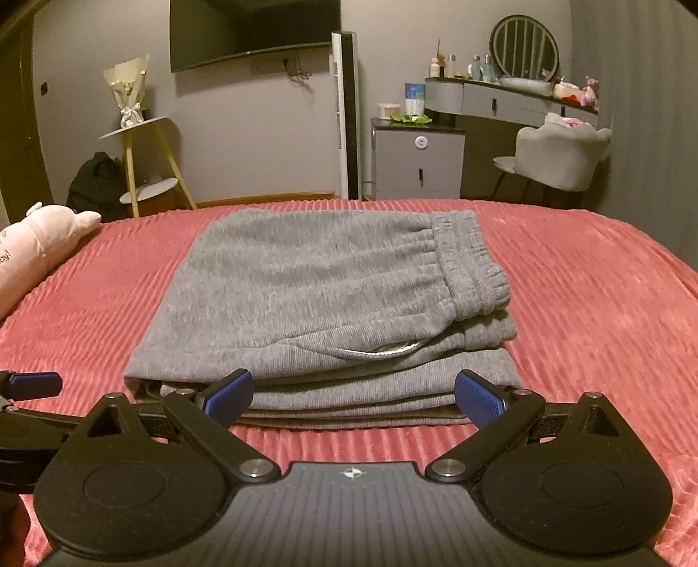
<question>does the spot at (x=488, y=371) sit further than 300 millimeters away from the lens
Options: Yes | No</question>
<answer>No</answer>
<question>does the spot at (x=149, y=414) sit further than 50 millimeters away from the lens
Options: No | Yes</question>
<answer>Yes</answer>
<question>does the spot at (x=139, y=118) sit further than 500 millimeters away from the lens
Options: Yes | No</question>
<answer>Yes</answer>
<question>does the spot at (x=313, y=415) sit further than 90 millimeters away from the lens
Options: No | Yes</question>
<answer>Yes</answer>
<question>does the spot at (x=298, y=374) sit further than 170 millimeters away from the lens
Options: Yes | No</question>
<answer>Yes</answer>
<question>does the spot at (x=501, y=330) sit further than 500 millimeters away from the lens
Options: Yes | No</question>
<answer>No</answer>
